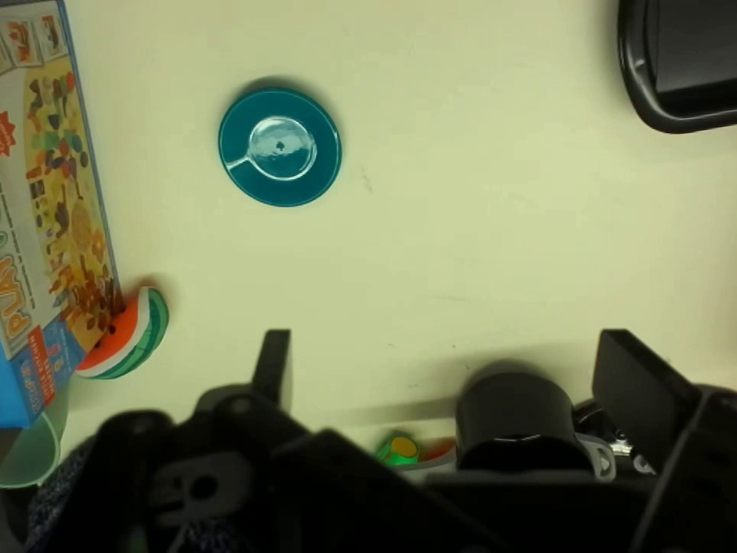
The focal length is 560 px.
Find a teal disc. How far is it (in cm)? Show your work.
Location: (277, 137)
Edges: (235, 103), (324, 192)
Apparent size = sqrt((324 - 235)^2 + (192 - 103)^2) = 126 px
True size: about 9.8 cm
Distance from the camera = focal length * true size / apparent size = 560 * 9.8 / 126 = 43.6 cm
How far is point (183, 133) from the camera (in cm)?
46.3
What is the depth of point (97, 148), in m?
0.482
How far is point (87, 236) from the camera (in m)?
0.481
